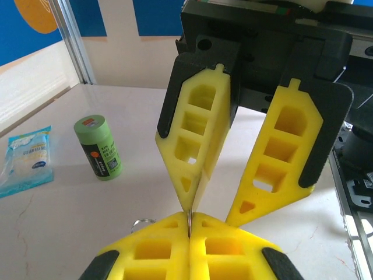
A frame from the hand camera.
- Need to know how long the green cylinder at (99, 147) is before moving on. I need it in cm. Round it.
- 12 cm
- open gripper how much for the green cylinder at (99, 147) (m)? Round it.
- 0.05 m
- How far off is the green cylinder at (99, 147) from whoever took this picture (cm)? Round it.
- 36 cm
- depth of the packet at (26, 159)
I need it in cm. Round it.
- 45 cm
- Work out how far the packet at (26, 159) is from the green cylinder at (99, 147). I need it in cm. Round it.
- 20 cm
